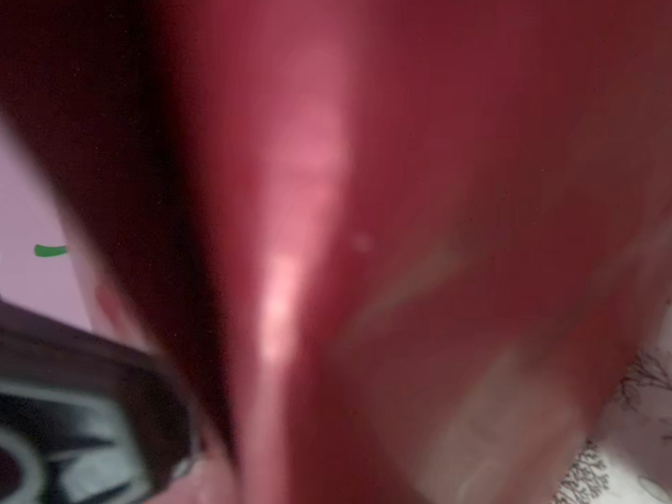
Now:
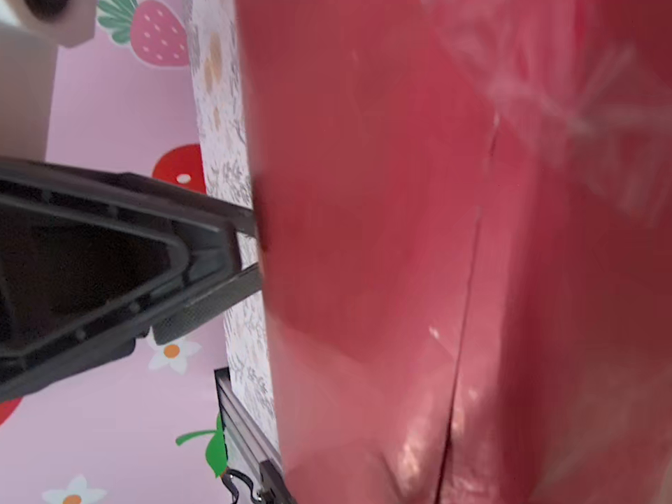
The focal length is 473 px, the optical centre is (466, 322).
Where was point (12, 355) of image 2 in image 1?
moved
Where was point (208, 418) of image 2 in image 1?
hidden
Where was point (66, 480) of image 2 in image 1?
hidden
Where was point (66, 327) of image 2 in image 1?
moved
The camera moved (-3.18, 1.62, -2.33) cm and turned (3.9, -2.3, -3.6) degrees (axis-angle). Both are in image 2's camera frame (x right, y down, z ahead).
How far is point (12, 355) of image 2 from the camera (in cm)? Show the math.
In image 1: it moved, so can't triangulate
Estimated depth ≈ 12.8 cm
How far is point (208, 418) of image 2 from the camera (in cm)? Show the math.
In image 1: hidden, so can't triangulate
Estimated depth ≈ 68.3 cm
